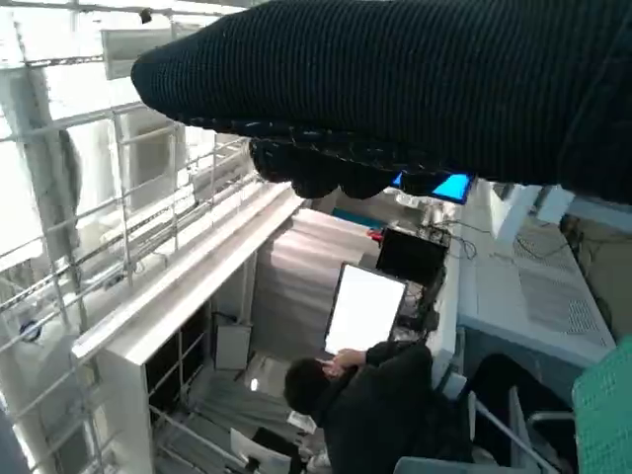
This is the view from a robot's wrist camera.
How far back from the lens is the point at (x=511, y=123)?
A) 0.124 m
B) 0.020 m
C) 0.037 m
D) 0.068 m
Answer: D) 0.068 m
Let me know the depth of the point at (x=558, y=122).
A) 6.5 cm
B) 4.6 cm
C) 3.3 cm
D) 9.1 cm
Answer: A) 6.5 cm
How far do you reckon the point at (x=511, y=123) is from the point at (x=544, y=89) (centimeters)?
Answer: 0.7 cm
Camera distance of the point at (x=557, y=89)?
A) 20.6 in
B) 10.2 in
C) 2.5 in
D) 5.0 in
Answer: C) 2.5 in
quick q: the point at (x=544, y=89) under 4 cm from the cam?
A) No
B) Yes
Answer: A) No
